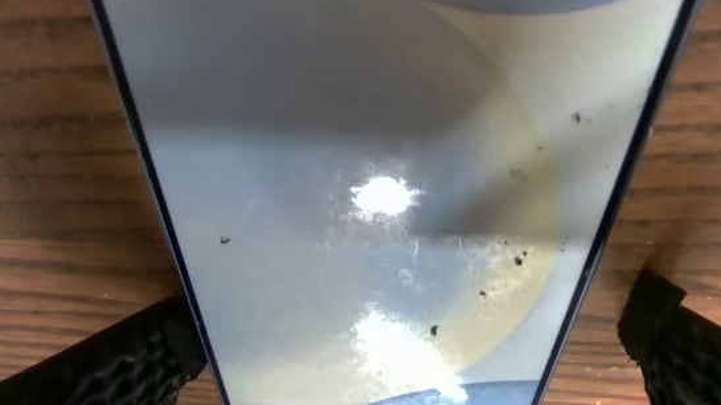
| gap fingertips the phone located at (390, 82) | 5.6 centimeters |
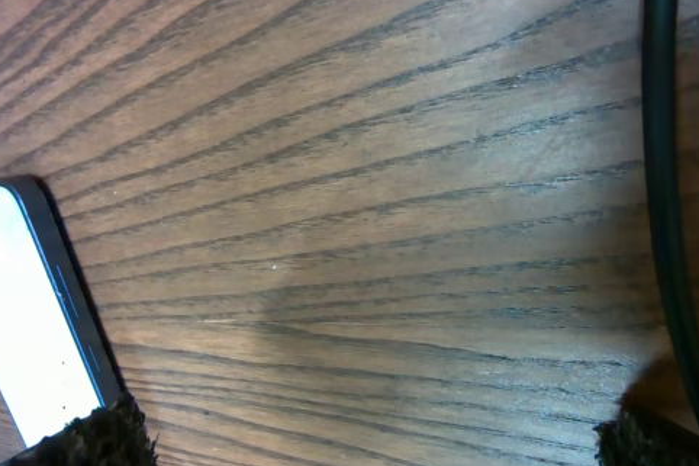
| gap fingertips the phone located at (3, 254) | 15.1 centimeters |
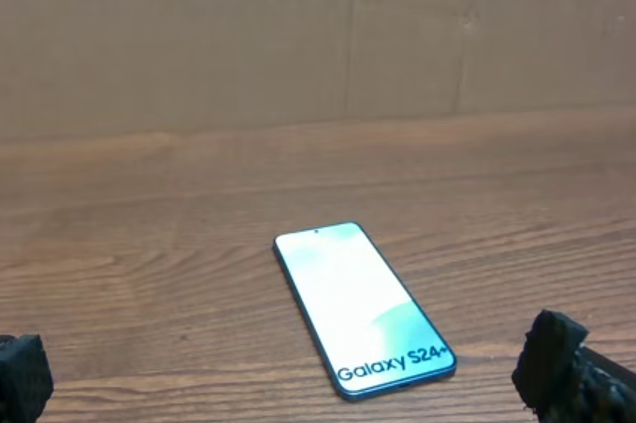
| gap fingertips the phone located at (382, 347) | 22.4 centimeters |
